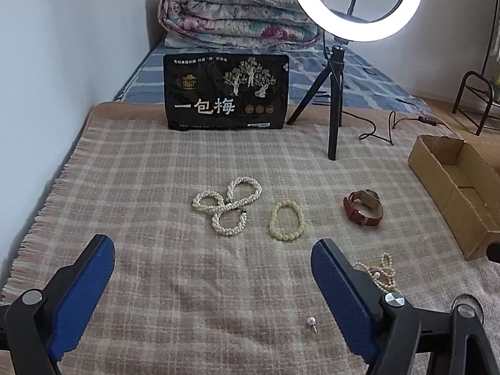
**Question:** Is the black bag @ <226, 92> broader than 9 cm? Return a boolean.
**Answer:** True

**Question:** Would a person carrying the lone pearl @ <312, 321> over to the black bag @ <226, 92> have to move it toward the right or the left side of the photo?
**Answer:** left

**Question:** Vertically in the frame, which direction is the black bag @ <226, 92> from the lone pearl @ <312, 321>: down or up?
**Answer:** up

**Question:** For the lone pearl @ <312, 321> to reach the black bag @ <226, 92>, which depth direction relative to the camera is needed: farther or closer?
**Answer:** farther

